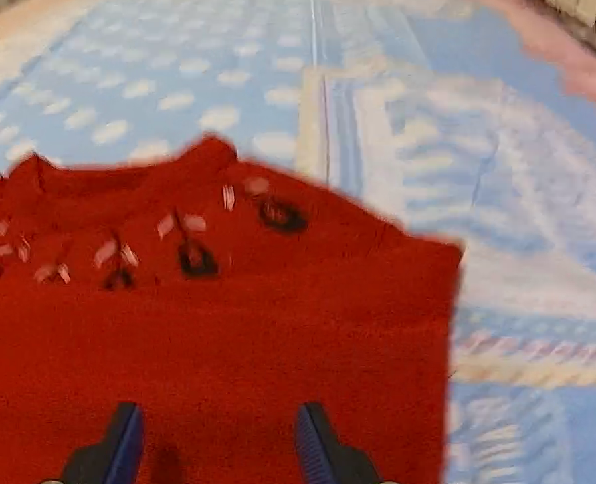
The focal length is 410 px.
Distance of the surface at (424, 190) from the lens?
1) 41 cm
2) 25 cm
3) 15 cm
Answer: 2
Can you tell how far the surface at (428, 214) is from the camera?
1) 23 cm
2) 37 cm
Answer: 1
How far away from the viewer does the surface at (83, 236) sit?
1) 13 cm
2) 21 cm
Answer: 2
